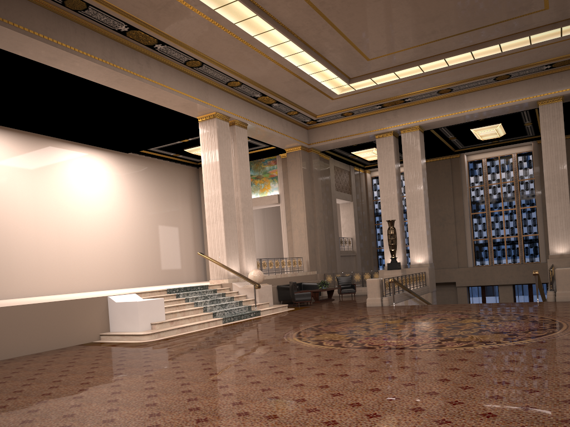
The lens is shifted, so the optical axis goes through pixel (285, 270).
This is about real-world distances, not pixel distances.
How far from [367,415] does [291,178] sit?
682 inches

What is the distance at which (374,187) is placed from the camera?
27.3m

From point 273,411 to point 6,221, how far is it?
1394 centimetres

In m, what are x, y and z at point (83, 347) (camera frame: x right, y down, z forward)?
(-4.09, 1.57, 9.93)

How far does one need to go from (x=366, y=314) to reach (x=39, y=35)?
31.1 ft

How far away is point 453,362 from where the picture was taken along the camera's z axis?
5.94m

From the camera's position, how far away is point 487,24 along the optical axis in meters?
13.2

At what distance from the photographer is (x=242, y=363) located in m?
6.87

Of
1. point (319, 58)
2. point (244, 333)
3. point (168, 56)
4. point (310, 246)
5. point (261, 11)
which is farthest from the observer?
point (310, 246)

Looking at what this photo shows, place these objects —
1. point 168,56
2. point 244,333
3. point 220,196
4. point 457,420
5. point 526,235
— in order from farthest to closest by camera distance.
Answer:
point 526,235 → point 220,196 → point 168,56 → point 244,333 → point 457,420

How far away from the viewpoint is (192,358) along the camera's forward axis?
25.1 feet

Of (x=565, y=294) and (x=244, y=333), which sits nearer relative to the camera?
(x=244, y=333)

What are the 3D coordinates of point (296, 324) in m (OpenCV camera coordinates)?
(0.27, 1.25, 11.08)

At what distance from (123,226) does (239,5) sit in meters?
10.6

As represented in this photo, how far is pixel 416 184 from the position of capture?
61.7 ft

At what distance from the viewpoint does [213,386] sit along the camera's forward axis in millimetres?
5637

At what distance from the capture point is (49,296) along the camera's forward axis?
14.8 metres

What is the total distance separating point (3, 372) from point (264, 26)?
9677mm

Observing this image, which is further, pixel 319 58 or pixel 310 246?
pixel 310 246

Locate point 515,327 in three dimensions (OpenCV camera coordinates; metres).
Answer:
(3.94, 0.99, 8.39)

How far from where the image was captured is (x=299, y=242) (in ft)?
67.6

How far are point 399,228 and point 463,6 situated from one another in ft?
28.2

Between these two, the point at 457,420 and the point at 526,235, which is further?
the point at 526,235
